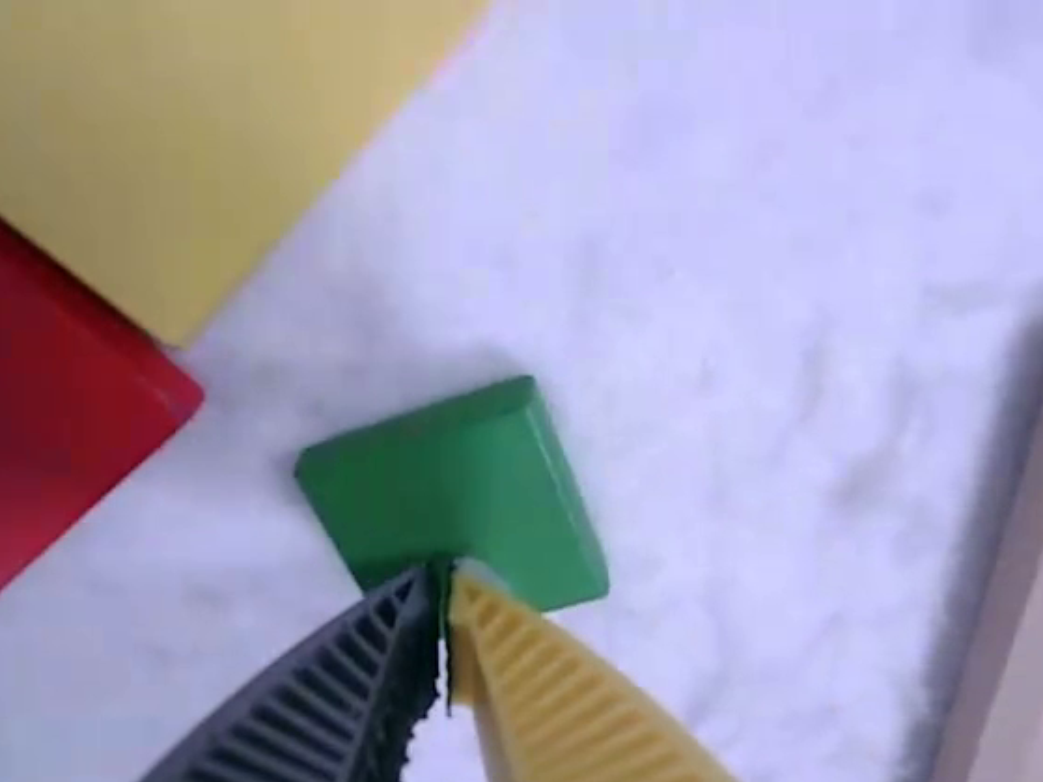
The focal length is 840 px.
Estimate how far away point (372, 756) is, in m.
0.093
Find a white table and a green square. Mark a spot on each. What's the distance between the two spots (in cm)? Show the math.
White table: pixel (732, 241), depth ≈ 10.8 cm
Green square: pixel (454, 491), depth ≈ 11.9 cm
Gap in the image plane ≈ 4.9 cm
Depth gap = 11.9 − 10.8 = 1.1 cm
Distance = √(gap in the image plane² + depth gap²) = √(4.9² + 1.1²) = 5.0 cm
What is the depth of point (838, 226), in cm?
10.7
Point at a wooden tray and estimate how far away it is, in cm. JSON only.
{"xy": [1012, 618], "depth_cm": 12.8}
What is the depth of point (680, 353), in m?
0.116
